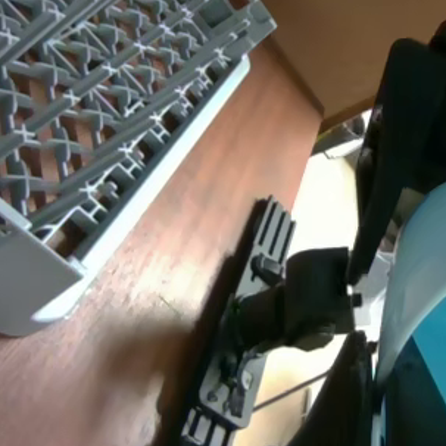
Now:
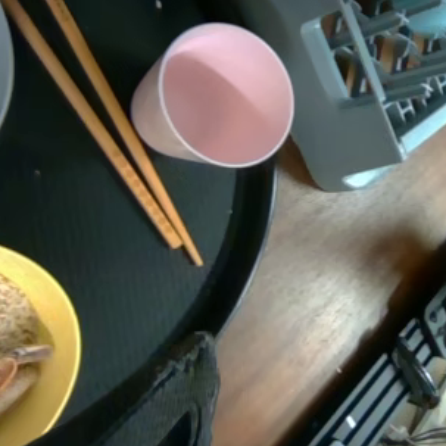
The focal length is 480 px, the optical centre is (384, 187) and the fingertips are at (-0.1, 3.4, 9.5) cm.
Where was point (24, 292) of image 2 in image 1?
out of view
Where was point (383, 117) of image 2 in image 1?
[37, 242]
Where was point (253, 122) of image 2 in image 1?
out of view
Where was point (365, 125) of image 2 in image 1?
[22, 257]
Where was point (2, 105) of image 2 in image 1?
out of view
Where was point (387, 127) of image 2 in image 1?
[48, 250]
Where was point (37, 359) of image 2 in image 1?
out of view
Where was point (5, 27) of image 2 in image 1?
out of view
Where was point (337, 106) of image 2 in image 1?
out of view
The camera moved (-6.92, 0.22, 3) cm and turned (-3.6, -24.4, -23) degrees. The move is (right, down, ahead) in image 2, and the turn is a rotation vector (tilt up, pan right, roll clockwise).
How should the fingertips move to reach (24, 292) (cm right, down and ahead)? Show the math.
In image 1: out of view, so can't triangulate
Depth ≈ 25.0 cm
Right of the camera ≈ -19.0 cm
Down from the camera ≈ 5.6 cm
Offset = (right, down, depth) − fingertips = (-19.0, 5.6, 25.0) − (-0.1, 3.4, 9.5) = (-18.9, 2.2, 15.5) cm
Would the fingertips close on that exact spot? no
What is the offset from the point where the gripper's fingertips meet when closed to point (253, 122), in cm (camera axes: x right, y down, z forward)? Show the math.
In image 1: out of view, so can't triangulate
Depth ≈ 29.2 cm
Right of the camera = (x − centre x) × depth / focal length = (253 − 384) × 29.2 / 480 = -8.0 cm
Down from the camera = (y − centre y) × depth / focal length = (122 − 187) × 29.2 / 480 = -4.0 cm
Offset = (right, down, depth) − fingertips = (-8.0, -4.0, 29.2) − (-0.1, 3.4, 9.5) = (-7.9, -7.4, 19.7) cm
Would the fingertips close on that exact spot? no
